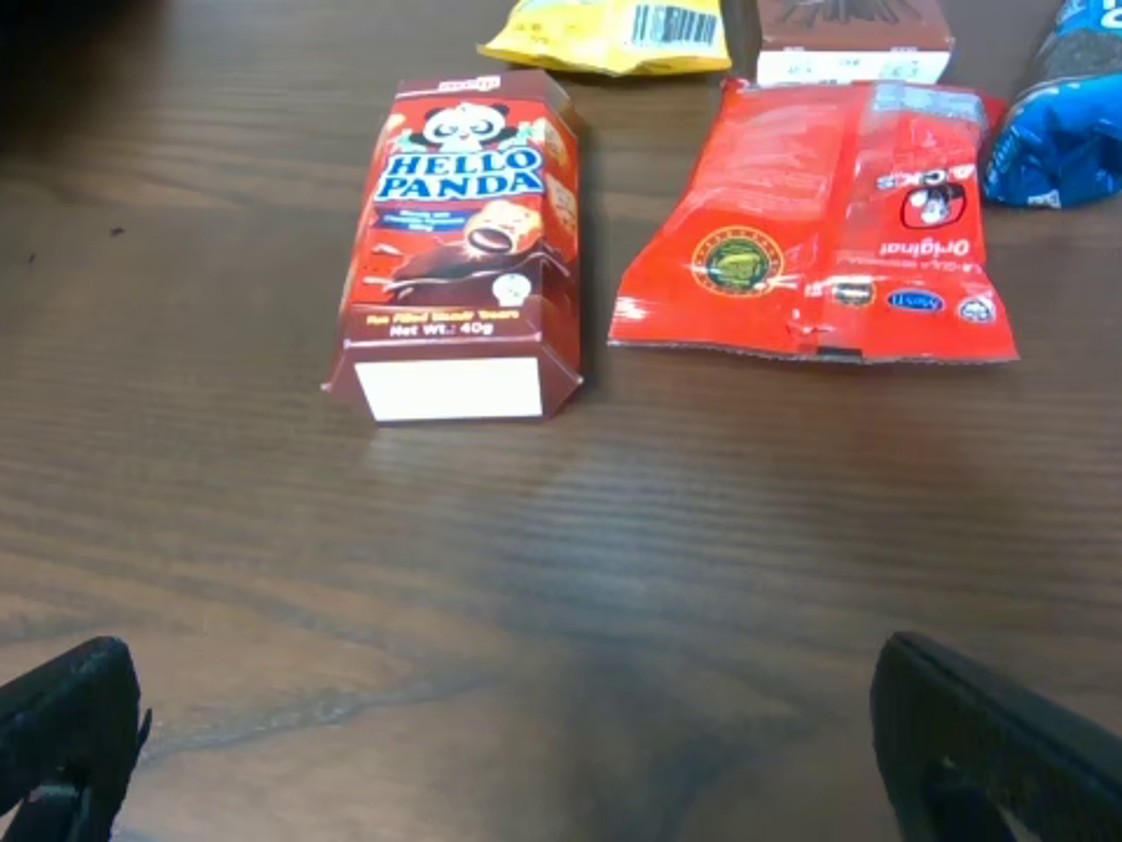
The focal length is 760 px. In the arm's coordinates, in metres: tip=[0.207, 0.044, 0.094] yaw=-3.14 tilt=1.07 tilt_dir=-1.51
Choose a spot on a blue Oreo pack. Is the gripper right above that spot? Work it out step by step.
Blue Oreo pack: at (1069, 160)
Going straight down, the gripper lands at: (537, 831)
Error right in the image ≈ 0.193 m
Error up in the image ≈ 0.203 m
Image right, in the arm's axes = (cos(yaw), sin(yaw)) = (cos(-3.14), sin(-3.14)) = (-1.000, -0.002)
Image up, in the arm's axes = (-sin(yaw), cos(yaw)) = (0.002, -1.000)
Move = error right · image right + error up · image up = 0.193 · (-1.000, -0.002) + 0.203 · (0.002, -1.000) = (-0.193, -0.203) m
Goal = tip + move = (0.207, 0.044) + (-0.193, -0.203) = (0.014, -0.159) m
Length of the move = √((-0.193)² + (-0.203)²) = 0.280 m
Lined up (within 0.02 m)? 0.280 ≥ 0.02, so no
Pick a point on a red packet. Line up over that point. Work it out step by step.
Red packet: at (809, 260)
Going straight down, the gripper lands at: (537, 831)
Error right in the image ≈ 0.089 m
Error up in the image ≈ 0.148 m
Image right, in the arm's axes = (cos(yaw), sin(yaw)) = (cos(-3.14), sin(-3.14)) = (-1.000, -0.002)
Image up, in the arm's axes = (-sin(yaw), cos(yaw)) = (0.002, -1.000)
Move = error right · image right + error up · image up = 0.089 · (-1.000, -0.002) + 0.148 · (0.002, -1.000) = (-0.089, -0.148) m
Goal = tip + move = (0.207, 0.044) + (-0.089, -0.148) = (0.118, -0.104) m
Length of the move = √((-0.089)² + (-0.148)²) = 0.173 m
Lined up already (within 0.02 m)? 0.173 ≥ 0.02, so no
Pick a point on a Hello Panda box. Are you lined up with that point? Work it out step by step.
Hello Panda box: at (461, 284)
Going straight down, the gripper lands at: (537, 831)
Error right in the image ≈ -0.016 m
Error up in the image ≈ 0.134 m
Image right, in the arm's axes = (cos(yaw), sin(yaw)) = (cos(-3.14), sin(-3.14)) = (-1.000, -0.002)
Image up, in the arm's axes = (-sin(yaw), cos(yaw)) = (0.002, -1.000)
Move = error right · image right + error up · image up = -0.016 · (-1.000, -0.002) + 0.134 · (0.002, -1.000) = (0.016, -0.134) m
Goal = tip + move = (0.207, 0.044) + (0.016, -0.134) = (0.223, -0.090) m
Length of the move = √(0.016² + (-0.134)²) = 0.135 m
Lined up (within 0.02 m)? 0.135 ≥ 0.02, so no
